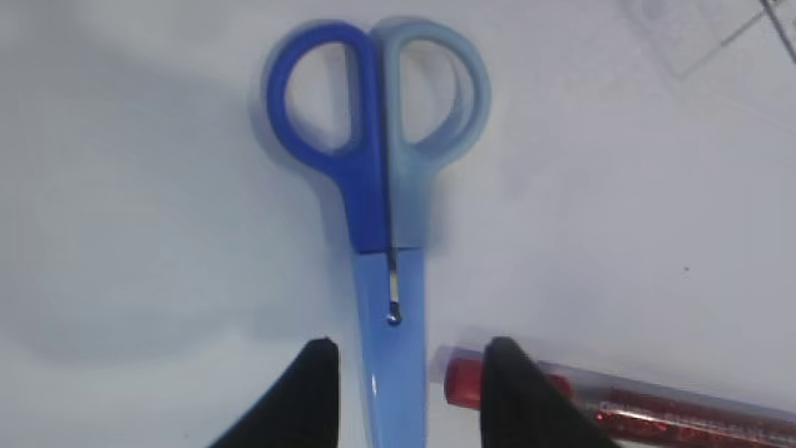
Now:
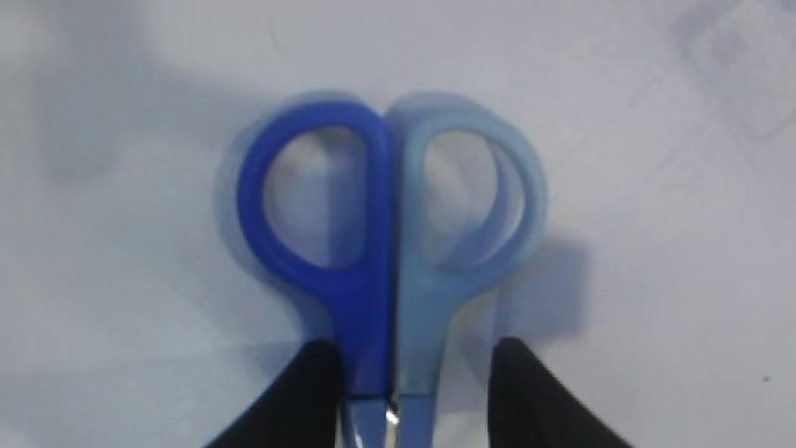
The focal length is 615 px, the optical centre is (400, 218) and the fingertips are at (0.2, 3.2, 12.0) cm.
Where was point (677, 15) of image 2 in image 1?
out of view
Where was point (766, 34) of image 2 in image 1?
[682, 1]
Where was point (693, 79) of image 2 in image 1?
[629, 29]
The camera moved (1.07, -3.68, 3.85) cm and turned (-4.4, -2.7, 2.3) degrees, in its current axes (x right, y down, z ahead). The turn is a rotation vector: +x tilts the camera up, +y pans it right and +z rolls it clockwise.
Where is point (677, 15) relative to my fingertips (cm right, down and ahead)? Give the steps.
In image 1: out of view, so can't triangulate
Depth: about 10.6 cm
Right of the camera = (x - centre x) * depth / focal length = (677 - 400) * 10.6 / 615 = 4.8 cm
Down from the camera = (y - centre y) * depth / focal length = (15 - 218) * 10.6 / 615 = -3.5 cm
From the fingertips = (right, down, depth) - fingertips = (4.8, -3.5, 10.6) - (0.2, 3.2, 12.0) = (4.6, -6.7, -1.4) cm
If I closed now, would that point be between the fingertips? no
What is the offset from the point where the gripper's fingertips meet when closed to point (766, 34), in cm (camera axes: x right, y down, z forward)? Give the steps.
In image 1: (682, 1)
Lens distortion: small
Corrected for the turn = (682, 1) rotated by (4.4, 2.7, -2.3) degrees = (717, -72)
Shift in y = -72 - 34 = -106 px
Pixels from centre = -72 - 218 = -290 px
Depth = (focal length * move down - pixels from centre * move ahead) / shift = (615 * (-3.68) - (-290) * 3.85) / (-106) = (-2263.2 - (-1116.5)) / (-106) = -1146.7 / (-106) = 10.8 cm
Right of the camera = (x - centre x) * depth / focal length = (766 - 400) * 10.8 / 615 = 6.4 cm
Down from the camera = (y - centre y) * depth / focal length = (34 - 218) * 10.8 / 615 = -3.2 cm
From the fingertips = (right, down, depth) - fingertips = (6.4, -3.2, 10.8) - (0.2, 3.2, 12.0) = (6.2, -6.4, -1.2) cm
If I closed now, would that point be between the fingertips? no
